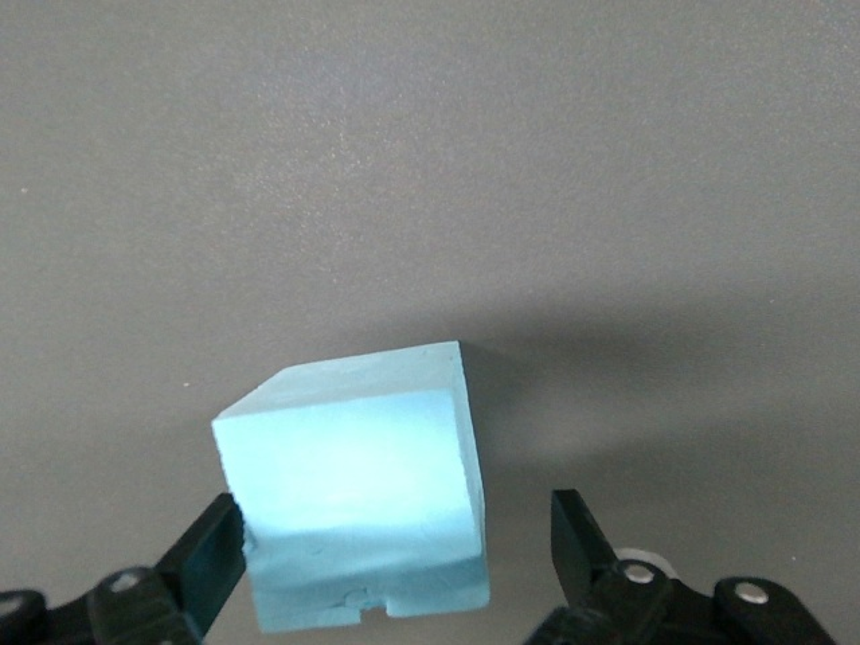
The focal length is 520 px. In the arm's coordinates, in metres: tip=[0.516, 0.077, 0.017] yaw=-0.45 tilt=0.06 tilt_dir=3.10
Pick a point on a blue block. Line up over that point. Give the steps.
Blue block: pixel (351, 456)
Going straight down, the gripper lands at: (401, 525)
Gap right in the image: about -0.005 m
Gap up in the image: about 0.039 m
Image right, in the arm's axes = (cos(yaw), sin(yaw)) = (cos(-0.45), sin(-0.45)) = (0.900, -0.435)
Image up, in the arm's axes = (-sin(yaw), cos(yaw)) = (0.435, 0.900)
Move = gap right * image right + gap up * image up = -0.005 * (0.900, -0.435) + 0.039 * (0.435, 0.900) = (0.012, 0.037) m
Goal = tip + move = (0.516, 0.077) + (0.012, 0.037) = (0.528, 0.114) m
Distance to move = sqrt(0.012^2 + 0.037^2) = 0.039 m
Already lined up (within 0.02 m)? 0.039 >= 0.02, so no
